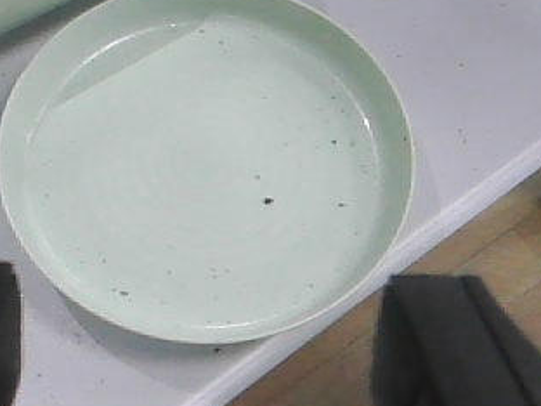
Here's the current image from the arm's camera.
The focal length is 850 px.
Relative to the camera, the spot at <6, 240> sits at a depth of 36.9 centimeters.
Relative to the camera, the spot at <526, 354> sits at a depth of 9.7 centimeters.
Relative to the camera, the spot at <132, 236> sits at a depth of 37.1 centimeters.
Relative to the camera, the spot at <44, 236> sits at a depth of 36.4 centimeters.
